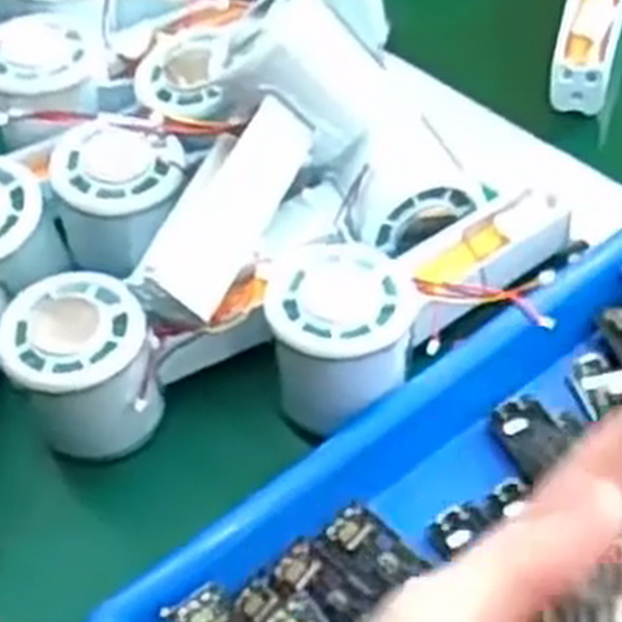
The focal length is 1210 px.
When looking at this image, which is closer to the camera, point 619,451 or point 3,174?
point 619,451

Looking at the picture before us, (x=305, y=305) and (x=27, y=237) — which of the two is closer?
(x=305, y=305)

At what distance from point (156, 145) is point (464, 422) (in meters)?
0.18

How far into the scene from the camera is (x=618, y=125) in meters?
1.36

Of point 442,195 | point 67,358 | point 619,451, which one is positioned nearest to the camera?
point 619,451

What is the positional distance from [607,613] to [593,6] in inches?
15.94

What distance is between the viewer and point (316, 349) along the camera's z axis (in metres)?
0.46

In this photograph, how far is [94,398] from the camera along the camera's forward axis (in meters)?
0.48

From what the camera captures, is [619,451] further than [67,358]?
No

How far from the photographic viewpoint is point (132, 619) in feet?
1.43

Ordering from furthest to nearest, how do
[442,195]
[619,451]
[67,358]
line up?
[442,195] → [67,358] → [619,451]

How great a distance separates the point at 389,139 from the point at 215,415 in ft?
0.47

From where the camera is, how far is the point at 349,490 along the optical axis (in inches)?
18.39

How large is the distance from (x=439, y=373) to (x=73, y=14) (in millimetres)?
266

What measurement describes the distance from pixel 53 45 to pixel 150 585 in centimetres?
28.0

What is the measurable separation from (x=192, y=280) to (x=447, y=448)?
0.12m

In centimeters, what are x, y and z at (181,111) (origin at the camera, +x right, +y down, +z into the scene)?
(-5.7, -8.8, 55.4)

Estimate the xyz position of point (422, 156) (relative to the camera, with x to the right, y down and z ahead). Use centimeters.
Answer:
(4.9, -6.8, 53.9)

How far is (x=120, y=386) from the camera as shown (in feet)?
1.59

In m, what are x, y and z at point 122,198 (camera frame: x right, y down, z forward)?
(-0.080, -0.047, 0.526)

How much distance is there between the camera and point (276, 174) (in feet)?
1.69

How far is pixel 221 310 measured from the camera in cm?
49.9

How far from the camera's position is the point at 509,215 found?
0.53 meters
